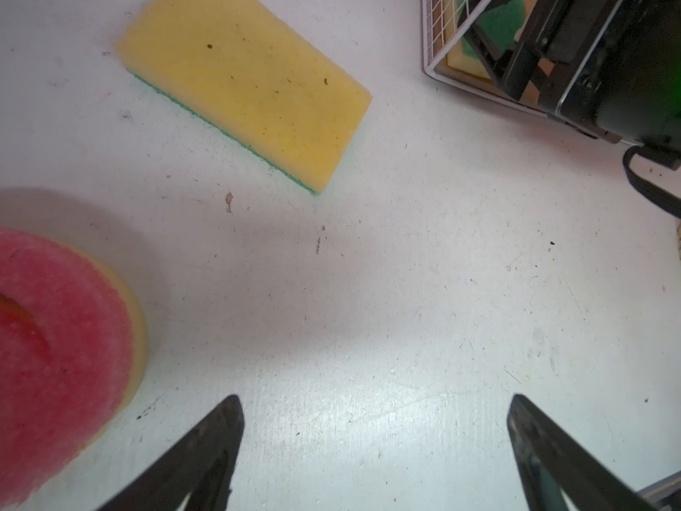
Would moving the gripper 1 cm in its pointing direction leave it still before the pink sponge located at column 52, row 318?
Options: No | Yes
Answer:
Yes
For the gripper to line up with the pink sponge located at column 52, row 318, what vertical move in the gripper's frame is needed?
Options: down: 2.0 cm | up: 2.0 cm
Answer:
up: 2.0 cm
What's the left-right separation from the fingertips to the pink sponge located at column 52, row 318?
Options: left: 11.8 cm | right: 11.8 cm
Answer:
left: 11.8 cm
